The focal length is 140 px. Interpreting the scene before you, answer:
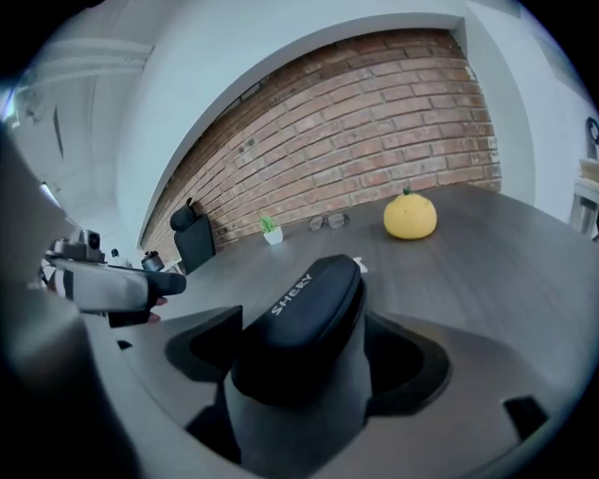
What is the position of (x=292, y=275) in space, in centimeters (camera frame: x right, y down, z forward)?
(-1.3, 7.2, 27.3)

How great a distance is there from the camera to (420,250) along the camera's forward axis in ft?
0.621

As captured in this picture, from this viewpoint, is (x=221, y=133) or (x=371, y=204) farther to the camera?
(x=221, y=133)

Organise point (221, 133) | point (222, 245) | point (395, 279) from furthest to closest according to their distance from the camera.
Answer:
point (222, 245), point (221, 133), point (395, 279)

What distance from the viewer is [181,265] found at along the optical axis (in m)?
1.380

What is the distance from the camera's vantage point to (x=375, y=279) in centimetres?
18.3

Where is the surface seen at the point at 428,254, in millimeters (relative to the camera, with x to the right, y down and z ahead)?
(199, 23, 175)

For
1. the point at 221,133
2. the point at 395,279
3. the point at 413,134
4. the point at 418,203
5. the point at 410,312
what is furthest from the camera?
the point at 221,133

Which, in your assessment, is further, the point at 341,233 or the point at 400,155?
the point at 400,155

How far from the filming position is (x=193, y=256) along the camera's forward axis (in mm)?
885

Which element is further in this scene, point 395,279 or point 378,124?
point 378,124

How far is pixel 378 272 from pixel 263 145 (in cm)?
67.0

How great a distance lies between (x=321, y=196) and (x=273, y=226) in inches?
10.05

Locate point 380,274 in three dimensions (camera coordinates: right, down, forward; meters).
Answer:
(0.119, 0.051, 0.188)

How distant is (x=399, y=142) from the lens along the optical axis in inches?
15.33

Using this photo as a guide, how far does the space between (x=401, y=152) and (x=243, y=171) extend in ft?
2.325

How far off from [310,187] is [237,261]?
0.414 metres

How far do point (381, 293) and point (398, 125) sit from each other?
0.578 m

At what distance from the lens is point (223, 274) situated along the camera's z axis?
407 mm

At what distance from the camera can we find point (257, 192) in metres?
0.686

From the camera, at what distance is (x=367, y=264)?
0.717 feet

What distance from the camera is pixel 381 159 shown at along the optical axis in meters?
0.442

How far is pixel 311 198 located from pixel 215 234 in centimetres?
77.6
